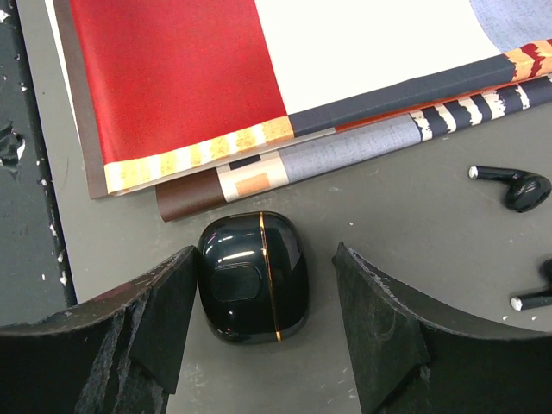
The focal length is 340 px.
> In the image, is the glossy black oval charging case @ 254,280 down or up with respect to the earbud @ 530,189?
Down.
> Which horizontal direction does the glossy black oval charging case @ 254,280 take toward the earbud in this image, right or left?
Right.
